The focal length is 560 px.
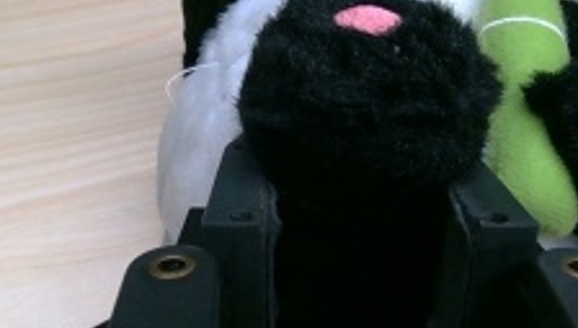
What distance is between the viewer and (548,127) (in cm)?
9.3

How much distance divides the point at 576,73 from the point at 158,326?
0.249ft

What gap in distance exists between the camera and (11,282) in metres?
0.191

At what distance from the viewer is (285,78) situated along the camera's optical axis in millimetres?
85

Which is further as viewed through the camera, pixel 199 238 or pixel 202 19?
pixel 202 19

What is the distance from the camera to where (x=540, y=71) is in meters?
0.095

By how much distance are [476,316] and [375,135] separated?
2.9 cm

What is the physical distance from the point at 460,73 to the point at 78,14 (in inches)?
9.70

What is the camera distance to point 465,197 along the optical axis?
81 millimetres

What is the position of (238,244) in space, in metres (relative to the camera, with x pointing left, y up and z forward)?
(0.007, -0.011, 0.077)

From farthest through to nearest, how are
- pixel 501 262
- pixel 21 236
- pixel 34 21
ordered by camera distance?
pixel 34 21, pixel 21 236, pixel 501 262

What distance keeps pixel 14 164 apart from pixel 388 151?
18.6 centimetres

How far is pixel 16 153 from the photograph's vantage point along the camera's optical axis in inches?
8.84

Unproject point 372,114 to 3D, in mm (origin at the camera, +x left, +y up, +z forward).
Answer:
(-12, 7, 81)

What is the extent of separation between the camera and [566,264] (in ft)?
0.232

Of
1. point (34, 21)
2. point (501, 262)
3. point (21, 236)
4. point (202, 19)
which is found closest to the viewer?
point (501, 262)

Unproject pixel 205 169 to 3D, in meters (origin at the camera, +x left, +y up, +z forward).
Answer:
(0.019, -0.001, 0.125)

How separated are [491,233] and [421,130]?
18 mm

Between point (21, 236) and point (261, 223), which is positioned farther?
point (21, 236)

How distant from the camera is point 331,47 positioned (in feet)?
0.280

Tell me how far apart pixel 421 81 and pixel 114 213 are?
0.522 ft

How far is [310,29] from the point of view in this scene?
0.087 meters

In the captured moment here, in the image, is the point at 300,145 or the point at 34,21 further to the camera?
the point at 34,21
